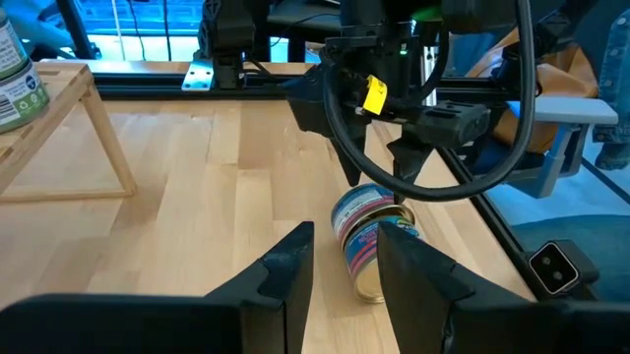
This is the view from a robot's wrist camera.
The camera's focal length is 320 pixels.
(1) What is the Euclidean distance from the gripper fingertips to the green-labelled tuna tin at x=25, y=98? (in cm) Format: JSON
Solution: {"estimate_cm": 25.4}
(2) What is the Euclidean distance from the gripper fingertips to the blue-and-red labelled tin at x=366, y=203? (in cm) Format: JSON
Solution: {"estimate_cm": 21.2}
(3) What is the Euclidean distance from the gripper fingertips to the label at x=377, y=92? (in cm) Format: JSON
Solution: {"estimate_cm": 14.2}
